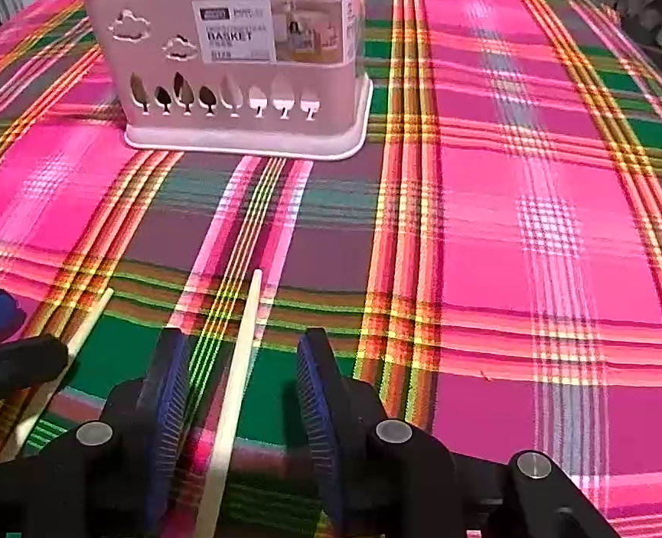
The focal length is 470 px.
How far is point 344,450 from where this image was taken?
0.086 m

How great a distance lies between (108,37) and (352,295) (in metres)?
0.183

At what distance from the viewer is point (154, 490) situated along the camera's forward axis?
0.069 m

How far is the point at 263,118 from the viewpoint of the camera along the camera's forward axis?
0.239 metres

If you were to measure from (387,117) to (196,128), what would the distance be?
0.113 m

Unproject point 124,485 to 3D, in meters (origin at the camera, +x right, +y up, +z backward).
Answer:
(-0.032, -0.037, -0.067)

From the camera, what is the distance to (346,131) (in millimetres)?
245

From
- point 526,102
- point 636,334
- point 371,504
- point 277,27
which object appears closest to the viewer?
point 371,504

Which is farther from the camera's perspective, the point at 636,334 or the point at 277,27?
the point at 277,27

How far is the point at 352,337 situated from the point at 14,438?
13.9 cm

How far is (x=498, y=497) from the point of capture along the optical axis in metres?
0.077

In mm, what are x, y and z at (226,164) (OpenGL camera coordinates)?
(-56, 57, -246)

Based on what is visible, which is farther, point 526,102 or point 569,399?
point 526,102

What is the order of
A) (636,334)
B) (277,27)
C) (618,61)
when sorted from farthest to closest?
(618,61) > (277,27) > (636,334)

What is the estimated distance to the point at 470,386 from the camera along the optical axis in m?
0.165

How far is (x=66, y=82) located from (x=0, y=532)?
373 millimetres

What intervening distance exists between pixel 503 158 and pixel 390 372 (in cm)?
14.3

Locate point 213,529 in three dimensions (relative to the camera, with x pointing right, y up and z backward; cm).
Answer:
(-3.4, -8.6, -13.3)

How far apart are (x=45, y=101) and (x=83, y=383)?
0.263 meters

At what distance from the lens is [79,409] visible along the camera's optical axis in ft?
0.514

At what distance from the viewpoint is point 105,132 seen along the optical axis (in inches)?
10.76

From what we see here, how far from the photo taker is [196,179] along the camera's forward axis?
238 millimetres

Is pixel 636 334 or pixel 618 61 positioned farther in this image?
pixel 618 61
